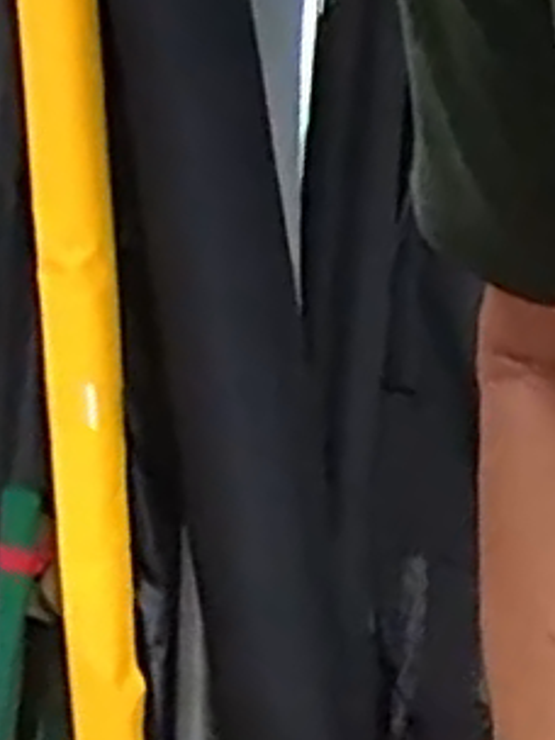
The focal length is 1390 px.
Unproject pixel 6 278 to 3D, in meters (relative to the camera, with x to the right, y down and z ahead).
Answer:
(-0.325, -0.108, 1.675)

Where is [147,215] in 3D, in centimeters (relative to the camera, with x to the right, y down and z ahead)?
(-15.8, -18.5, 170.0)

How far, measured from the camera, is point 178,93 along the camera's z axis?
1.731 meters

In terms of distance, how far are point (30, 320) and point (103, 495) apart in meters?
0.246

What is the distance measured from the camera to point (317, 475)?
1819 mm

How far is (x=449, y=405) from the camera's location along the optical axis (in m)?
1.999

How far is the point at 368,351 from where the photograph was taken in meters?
1.874

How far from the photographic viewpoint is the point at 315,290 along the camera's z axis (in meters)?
1.827

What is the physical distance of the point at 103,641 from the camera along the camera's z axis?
154.6cm

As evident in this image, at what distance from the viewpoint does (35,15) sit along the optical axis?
1.688 metres

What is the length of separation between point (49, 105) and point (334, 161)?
410 millimetres

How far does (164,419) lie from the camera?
166.7 cm

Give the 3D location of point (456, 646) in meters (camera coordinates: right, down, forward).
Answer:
(0.253, 0.392, 1.946)

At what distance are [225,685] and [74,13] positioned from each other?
838mm

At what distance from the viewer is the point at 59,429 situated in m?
1.605

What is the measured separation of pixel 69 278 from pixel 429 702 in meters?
0.768
